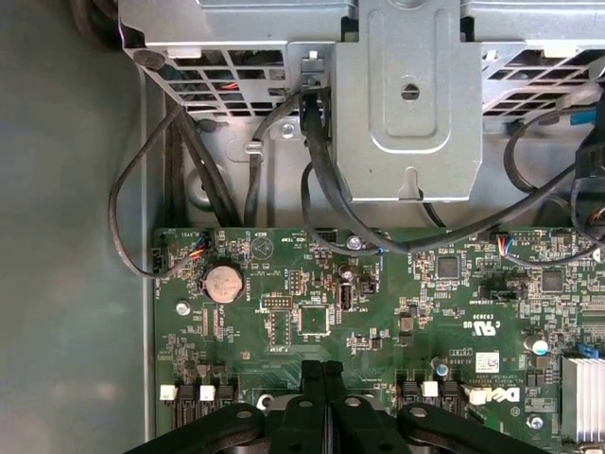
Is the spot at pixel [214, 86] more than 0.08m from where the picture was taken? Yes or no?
yes

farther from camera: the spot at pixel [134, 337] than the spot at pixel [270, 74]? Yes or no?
yes

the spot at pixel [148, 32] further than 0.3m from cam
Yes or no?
no

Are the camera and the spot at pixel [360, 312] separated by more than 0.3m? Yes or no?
no

